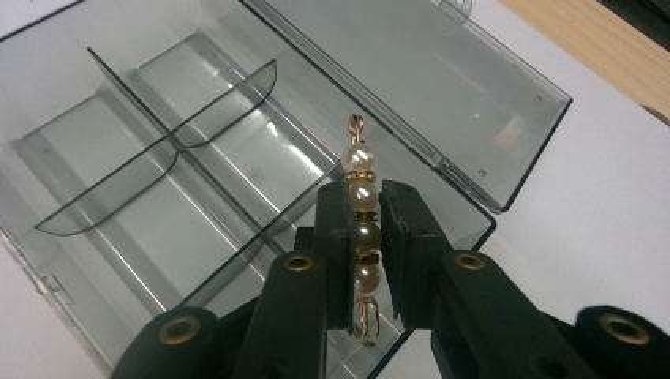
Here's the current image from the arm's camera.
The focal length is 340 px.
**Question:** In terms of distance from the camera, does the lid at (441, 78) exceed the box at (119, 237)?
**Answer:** yes

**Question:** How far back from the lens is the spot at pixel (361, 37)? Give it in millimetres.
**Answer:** 204

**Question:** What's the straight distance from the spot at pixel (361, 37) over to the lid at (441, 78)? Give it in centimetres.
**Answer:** 5.4

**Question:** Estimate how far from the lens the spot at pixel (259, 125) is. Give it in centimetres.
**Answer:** 17.7

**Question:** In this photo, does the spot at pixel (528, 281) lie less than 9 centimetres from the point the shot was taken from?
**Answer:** no

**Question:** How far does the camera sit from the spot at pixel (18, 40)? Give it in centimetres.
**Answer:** 18.2

